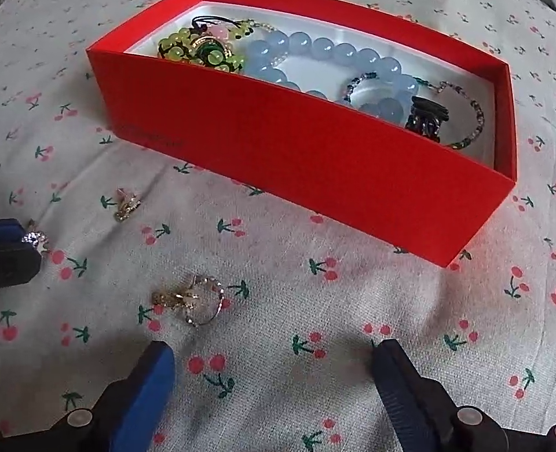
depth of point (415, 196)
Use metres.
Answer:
The range from the camera to point (415, 196) is 0.116 metres.
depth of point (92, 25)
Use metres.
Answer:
The range from the camera to point (92, 25) is 0.251 metres.
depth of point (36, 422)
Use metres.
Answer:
The range from the camera to point (36, 422) is 0.092 metres.
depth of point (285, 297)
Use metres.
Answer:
The range from the camera to point (285, 297) is 0.125 metres.
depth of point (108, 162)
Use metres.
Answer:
The range from the camera to point (108, 162) is 0.162 metres.
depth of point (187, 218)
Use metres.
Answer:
The range from the camera to point (187, 218) is 0.145 metres.
